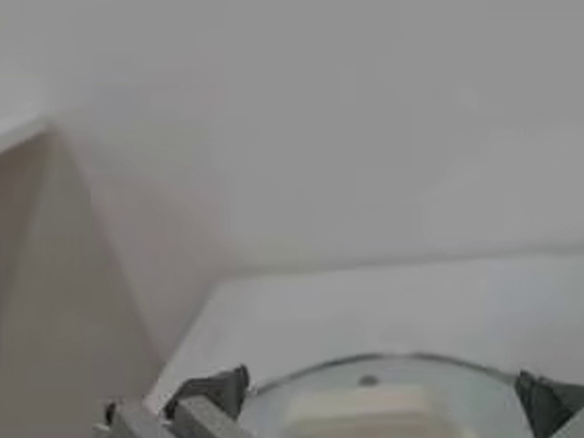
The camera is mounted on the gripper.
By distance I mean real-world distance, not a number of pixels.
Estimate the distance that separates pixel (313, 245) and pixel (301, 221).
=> 3.1 centimetres
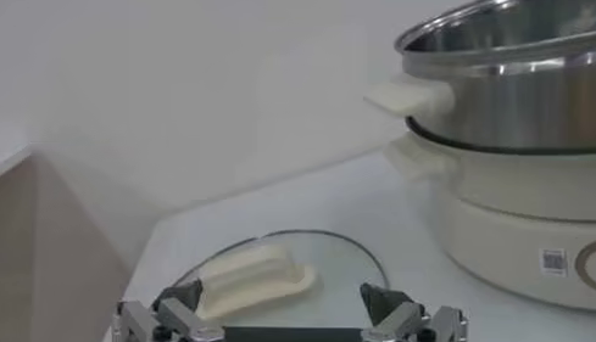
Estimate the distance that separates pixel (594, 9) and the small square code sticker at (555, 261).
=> 28.8 centimetres
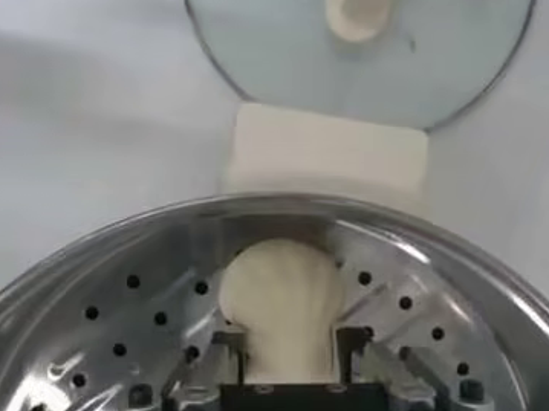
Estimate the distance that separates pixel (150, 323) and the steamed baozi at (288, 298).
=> 7.9 centimetres
